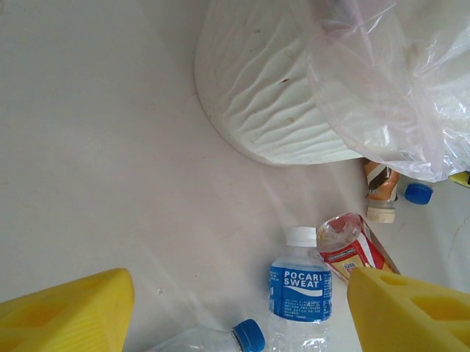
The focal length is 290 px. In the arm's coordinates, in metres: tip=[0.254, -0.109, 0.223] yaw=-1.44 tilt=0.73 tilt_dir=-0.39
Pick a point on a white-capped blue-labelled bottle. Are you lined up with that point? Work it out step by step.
White-capped blue-labelled bottle: at (301, 276)
Where the gripper would land if lowered straight down: (154, 246)
Gap right in the picture ~ 0.129 m
Gap up in the picture ~ -0.031 m
Picture right, in the arm's axes = (cos(yaw), sin(yaw)) = (cos(-1.44), sin(-1.44)) = (0.130, -0.991)
Picture up, in the arm's axes = (-sin(yaw), cos(yaw)) = (0.991, 0.130)
Move = gap right * picture right + gap up * picture up = 0.129 * (0.130, -0.991) + (-0.031) * (0.991, 0.130) = (-0.014, -0.132) m
New position = tip + move = (0.254, -0.109) + (-0.014, -0.132) = (0.240, -0.241) m
Distance to move = sqrt((-0.014)**2 + (-0.132)**2) = 0.133 m
Lined up (within 0.02 m)? 0.133 >= 0.02, so no
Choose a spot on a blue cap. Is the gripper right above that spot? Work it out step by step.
Blue cap: at (418, 193)
Where the gripper would land if lowered straight down: (154, 246)
Gap right in the picture ~ 0.345 m
Gap up in the picture ~ 0.057 m
Picture right, in the arm's axes = (cos(yaw), sin(yaw)) = (cos(-1.44), sin(-1.44)) = (0.130, -0.991)
Picture up, in the arm's axes = (-sin(yaw), cos(yaw)) = (0.991, 0.130)
Move = gap right * picture right + gap up * picture up = 0.345 * (0.130, -0.991) + 0.057 * (0.991, 0.130) = (0.101, -0.334) m
New position = tip + move = (0.254, -0.109) + (0.101, -0.334) = (0.355, -0.443) m
Distance to move = sqrt(0.101**2 + (-0.334)**2) = 0.349 m
Lined up (within 0.02 m)? 0.349 >= 0.02, so no
